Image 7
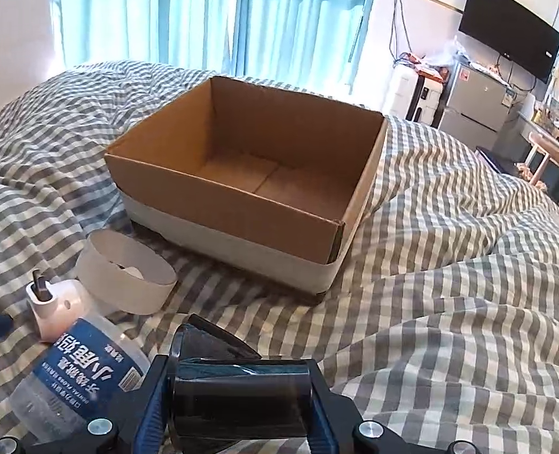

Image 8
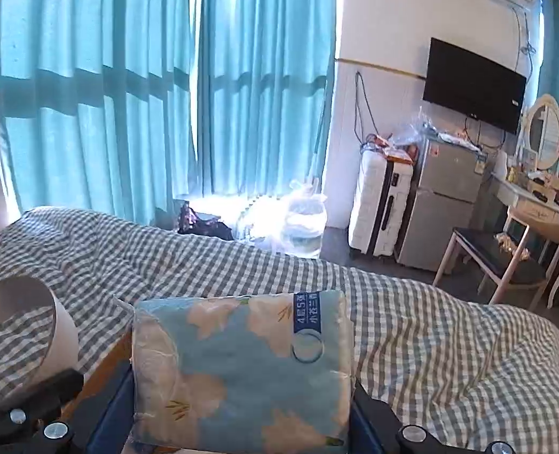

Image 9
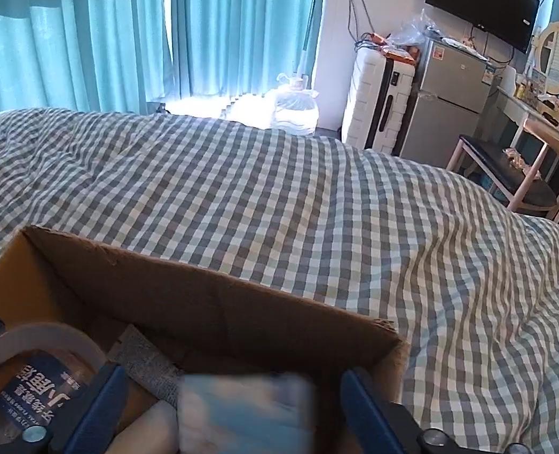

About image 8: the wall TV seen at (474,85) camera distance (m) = 1.718
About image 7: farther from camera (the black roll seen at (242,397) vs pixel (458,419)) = pixel (458,419)
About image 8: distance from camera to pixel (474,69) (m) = 1.669
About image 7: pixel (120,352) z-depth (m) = 0.169
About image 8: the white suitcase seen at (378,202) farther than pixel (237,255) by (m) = 1.216
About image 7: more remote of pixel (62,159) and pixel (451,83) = pixel (451,83)
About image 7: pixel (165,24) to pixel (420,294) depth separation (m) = 1.084
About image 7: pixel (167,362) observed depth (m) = 0.098
